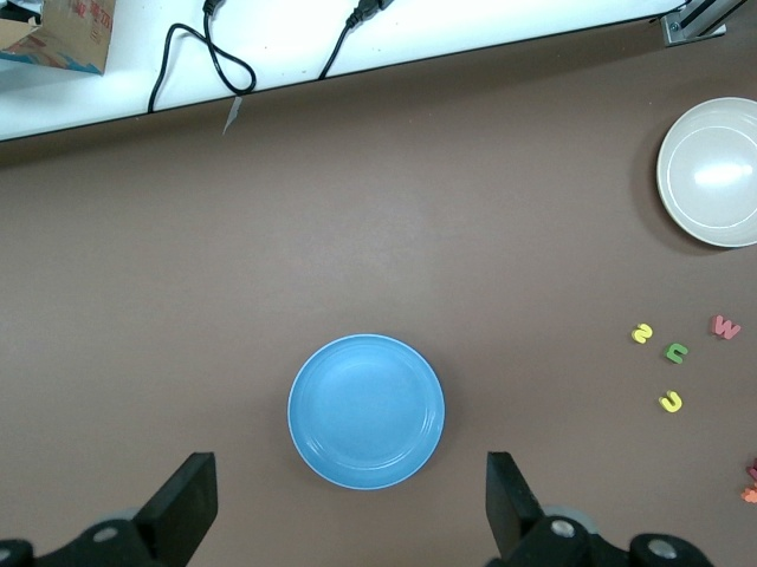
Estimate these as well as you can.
the blue plate at <367, 410> distance (gripper tips): 444 mm
